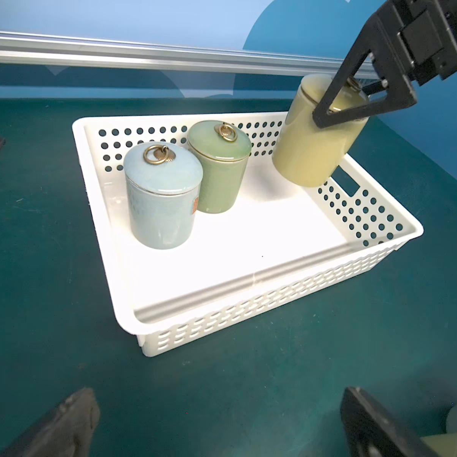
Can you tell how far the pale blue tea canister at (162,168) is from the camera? Estimated at 24 centimetres.
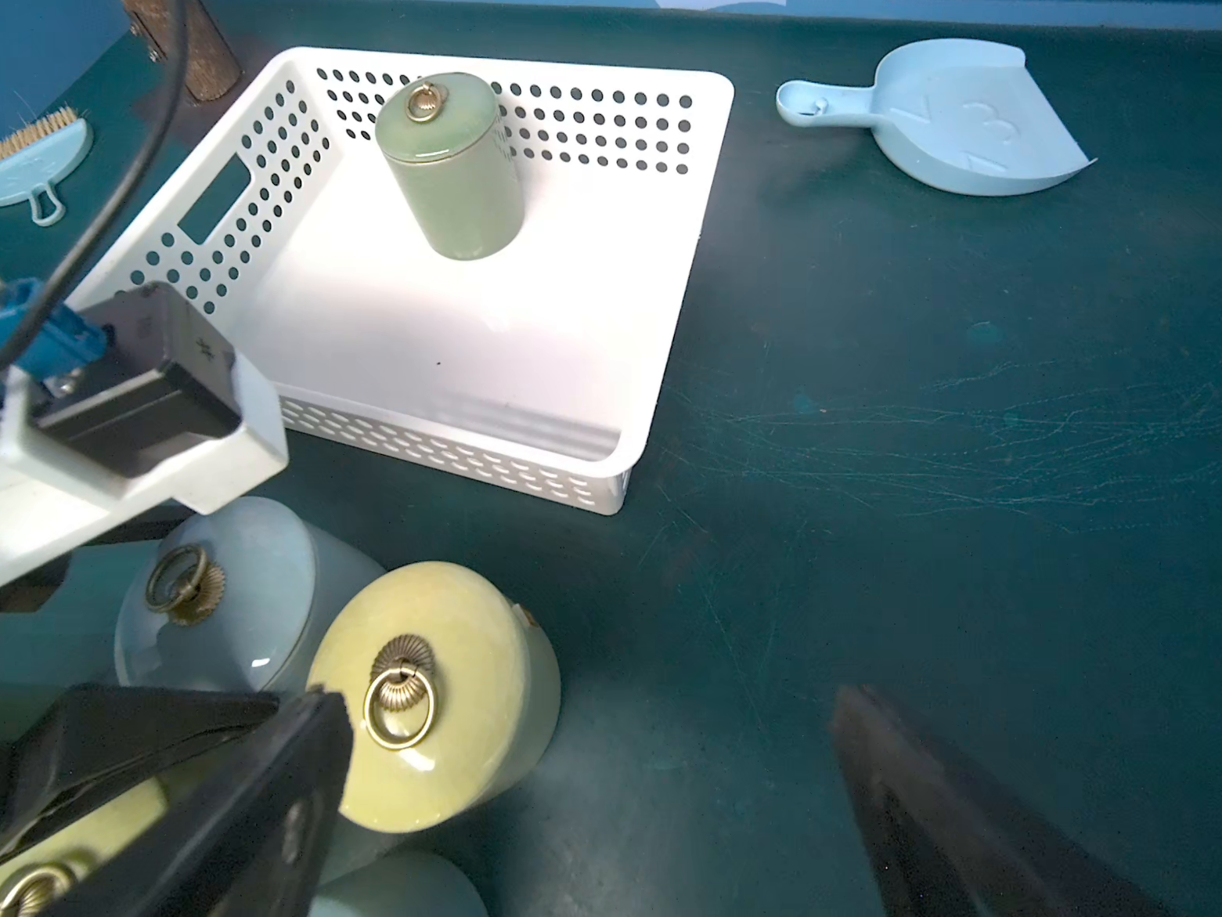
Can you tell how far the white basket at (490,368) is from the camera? Estimated at 35 centimetres.
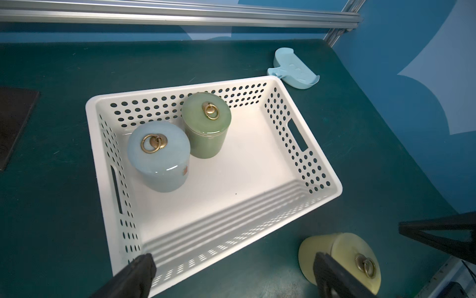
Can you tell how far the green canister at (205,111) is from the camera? Estimated at 25 centimetres.
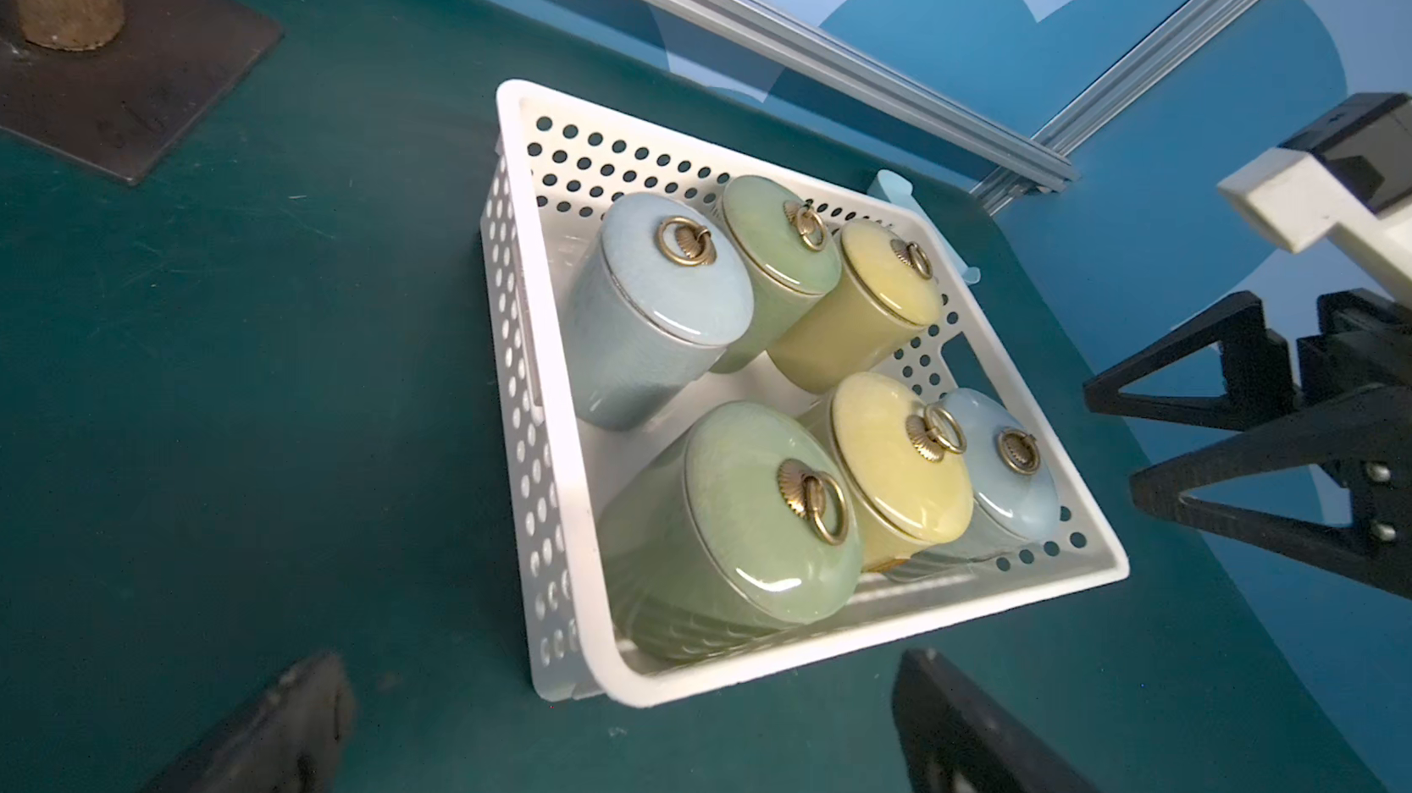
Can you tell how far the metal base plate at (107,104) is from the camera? Estimated at 25 centimetres.
